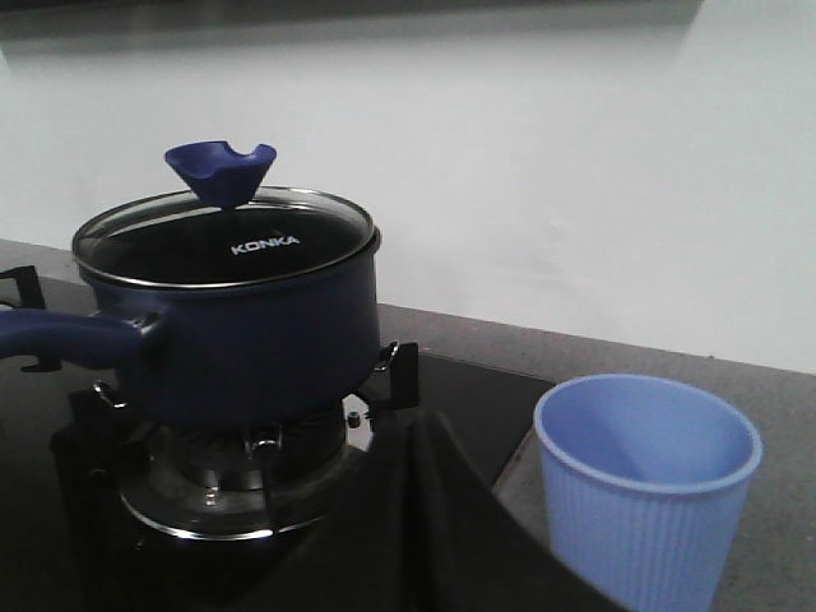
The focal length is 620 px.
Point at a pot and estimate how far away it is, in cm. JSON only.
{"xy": [233, 321], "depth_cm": 30.6}
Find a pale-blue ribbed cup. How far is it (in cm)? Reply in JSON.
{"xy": [650, 459], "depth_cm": 27.6}
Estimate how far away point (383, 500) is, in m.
0.083
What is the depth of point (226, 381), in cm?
31.6
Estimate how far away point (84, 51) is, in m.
0.748
